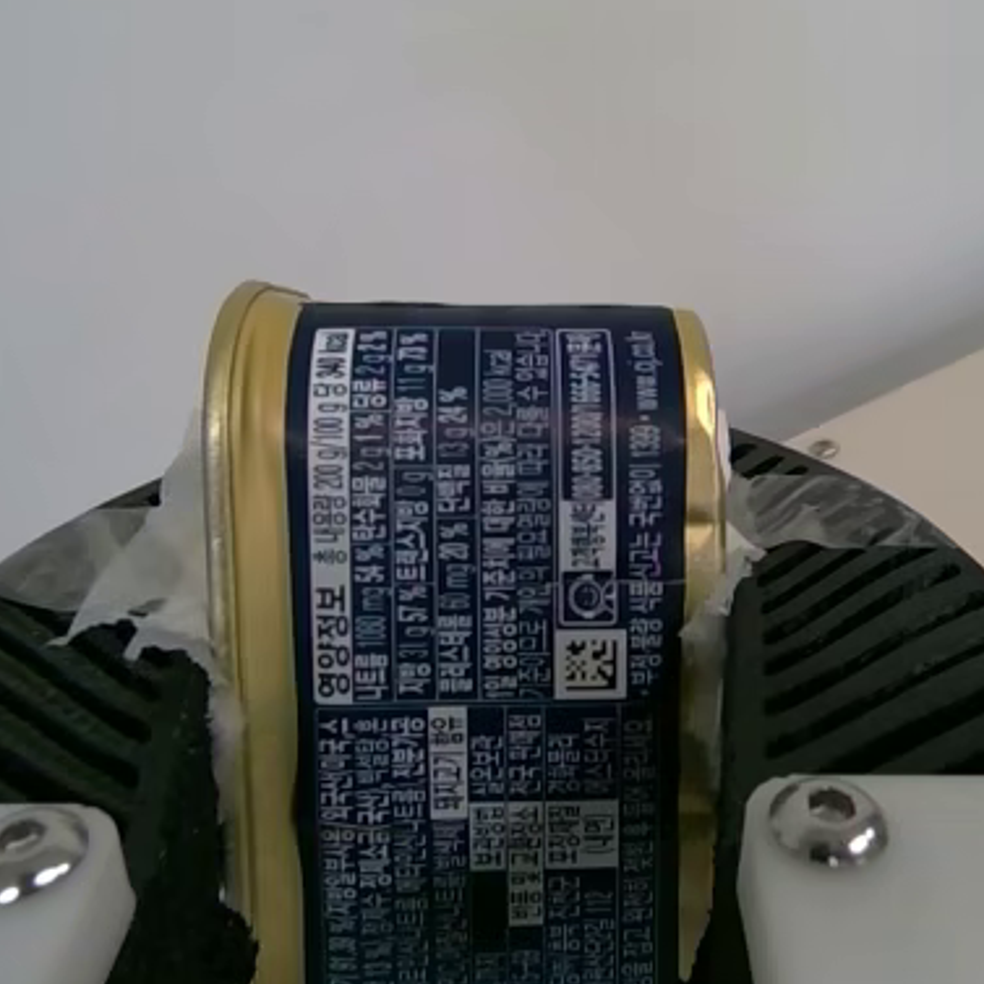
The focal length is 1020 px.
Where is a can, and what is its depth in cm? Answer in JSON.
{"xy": [468, 502], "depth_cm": 9.9}
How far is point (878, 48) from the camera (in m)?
0.512
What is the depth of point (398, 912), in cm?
10.2
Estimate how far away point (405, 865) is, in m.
0.101
